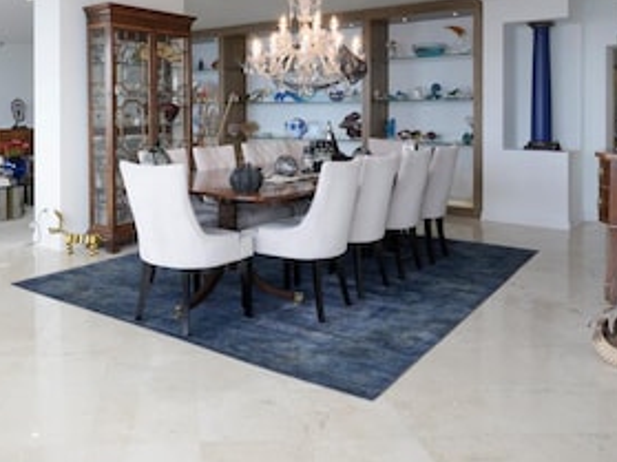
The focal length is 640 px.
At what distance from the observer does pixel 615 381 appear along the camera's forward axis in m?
3.27

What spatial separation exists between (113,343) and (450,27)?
6020 mm

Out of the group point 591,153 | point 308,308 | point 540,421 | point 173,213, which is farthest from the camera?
point 591,153

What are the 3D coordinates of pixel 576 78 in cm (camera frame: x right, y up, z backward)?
(279, 168, -731)

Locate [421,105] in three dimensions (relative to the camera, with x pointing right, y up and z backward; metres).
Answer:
(1.33, 1.59, -8.08)

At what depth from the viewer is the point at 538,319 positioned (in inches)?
162

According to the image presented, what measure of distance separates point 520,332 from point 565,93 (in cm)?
438

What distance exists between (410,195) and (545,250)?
5.86 ft

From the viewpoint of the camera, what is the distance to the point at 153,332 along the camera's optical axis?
3523 mm

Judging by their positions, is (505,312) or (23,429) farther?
(505,312)

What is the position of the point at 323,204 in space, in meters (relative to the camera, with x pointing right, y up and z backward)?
(0.07, 0.16, -3.69)

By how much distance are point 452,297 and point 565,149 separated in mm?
3472

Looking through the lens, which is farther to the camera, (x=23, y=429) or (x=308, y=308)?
(x=308, y=308)

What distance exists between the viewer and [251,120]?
30.5ft

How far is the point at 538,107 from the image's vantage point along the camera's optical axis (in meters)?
7.27

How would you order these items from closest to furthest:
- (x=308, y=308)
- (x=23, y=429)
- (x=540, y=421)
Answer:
(x=23, y=429), (x=540, y=421), (x=308, y=308)

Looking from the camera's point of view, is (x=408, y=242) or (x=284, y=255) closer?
(x=284, y=255)

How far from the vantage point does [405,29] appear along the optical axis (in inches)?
325

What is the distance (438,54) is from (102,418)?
647 centimetres

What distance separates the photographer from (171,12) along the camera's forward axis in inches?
238

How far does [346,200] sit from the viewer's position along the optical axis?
12.3ft

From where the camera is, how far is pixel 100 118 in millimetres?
5455

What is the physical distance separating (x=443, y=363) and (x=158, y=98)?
3693 millimetres
